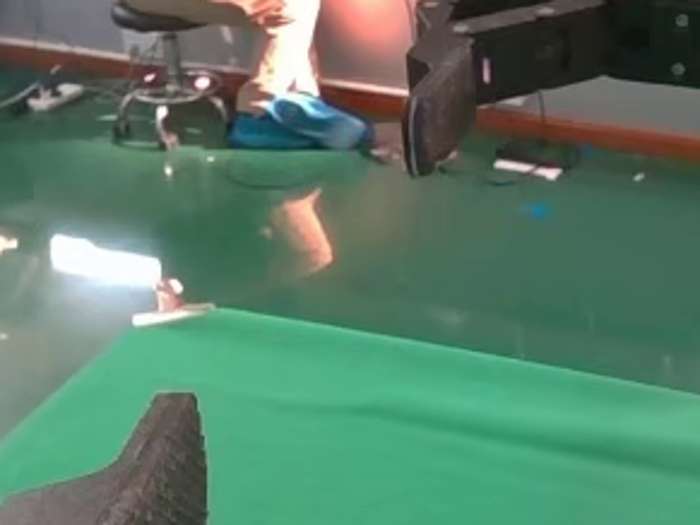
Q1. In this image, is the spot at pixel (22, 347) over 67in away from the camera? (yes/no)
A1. Yes

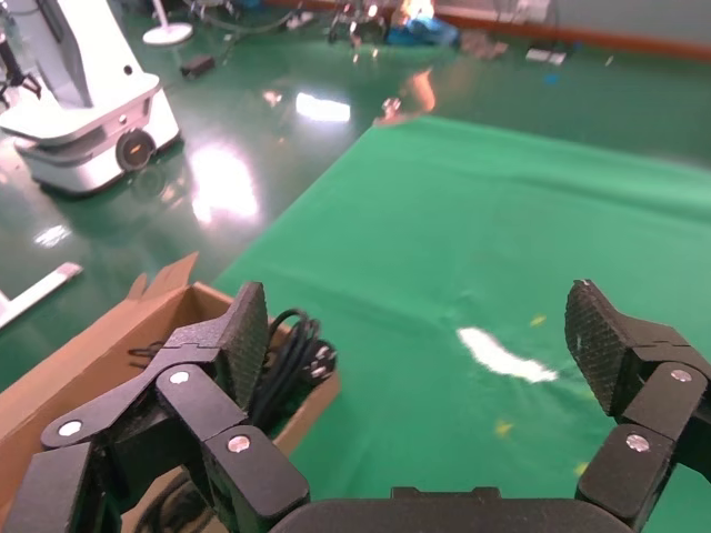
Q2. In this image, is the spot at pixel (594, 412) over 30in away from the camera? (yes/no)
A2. No

